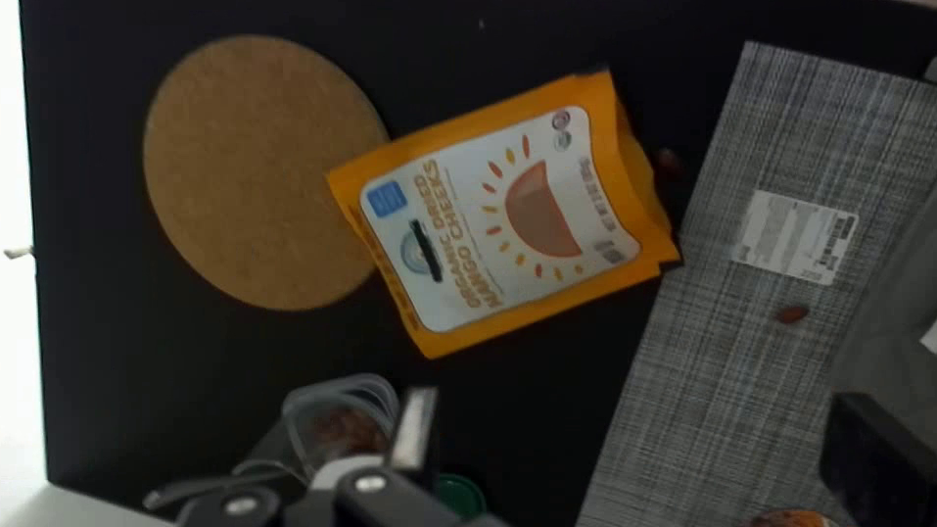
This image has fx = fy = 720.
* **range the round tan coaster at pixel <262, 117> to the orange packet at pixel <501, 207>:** 7 inches.
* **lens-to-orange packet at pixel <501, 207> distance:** 17 inches.
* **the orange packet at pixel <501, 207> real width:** 7 inches.
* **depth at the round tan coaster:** 18 inches.
